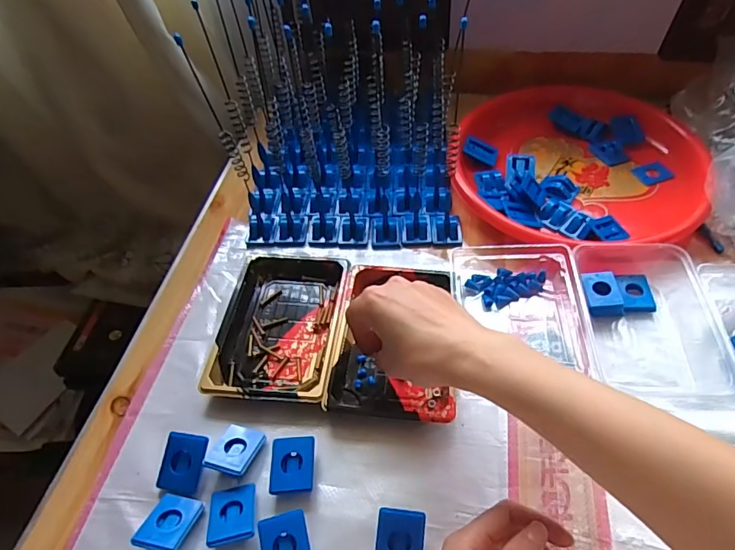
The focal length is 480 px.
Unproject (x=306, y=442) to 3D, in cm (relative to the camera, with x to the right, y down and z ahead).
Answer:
(-4.9, 13.7, 38.9)

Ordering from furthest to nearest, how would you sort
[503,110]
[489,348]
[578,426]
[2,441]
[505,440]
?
1. [2,441]
2. [503,110]
3. [505,440]
4. [489,348]
5. [578,426]

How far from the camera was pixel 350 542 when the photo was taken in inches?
13.82

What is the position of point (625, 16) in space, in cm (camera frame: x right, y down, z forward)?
(34.9, -34.8, 64.7)

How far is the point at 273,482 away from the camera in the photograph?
0.371 metres

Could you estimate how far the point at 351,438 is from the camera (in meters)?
0.410

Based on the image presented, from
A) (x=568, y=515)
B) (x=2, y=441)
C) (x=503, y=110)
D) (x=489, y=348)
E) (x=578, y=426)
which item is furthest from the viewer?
(x=2, y=441)

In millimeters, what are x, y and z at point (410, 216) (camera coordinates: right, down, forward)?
(51, -66, 555)

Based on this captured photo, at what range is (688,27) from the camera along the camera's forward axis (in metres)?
0.617

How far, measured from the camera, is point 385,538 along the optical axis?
1.107ft

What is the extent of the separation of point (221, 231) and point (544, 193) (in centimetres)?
38.3

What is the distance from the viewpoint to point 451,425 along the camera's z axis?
405mm

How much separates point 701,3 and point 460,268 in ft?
1.501

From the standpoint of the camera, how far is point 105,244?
1.013 metres

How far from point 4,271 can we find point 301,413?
1.008 meters

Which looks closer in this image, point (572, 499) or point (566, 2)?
point (572, 499)

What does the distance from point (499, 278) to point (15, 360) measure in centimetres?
99.8

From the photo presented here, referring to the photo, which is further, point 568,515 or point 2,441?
point 2,441

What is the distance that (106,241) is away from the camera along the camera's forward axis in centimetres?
101.4

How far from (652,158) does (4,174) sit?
4.028ft

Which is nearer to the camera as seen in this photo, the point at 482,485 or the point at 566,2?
the point at 482,485

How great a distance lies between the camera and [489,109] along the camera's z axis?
2.130 ft

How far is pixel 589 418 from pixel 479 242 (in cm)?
32.1
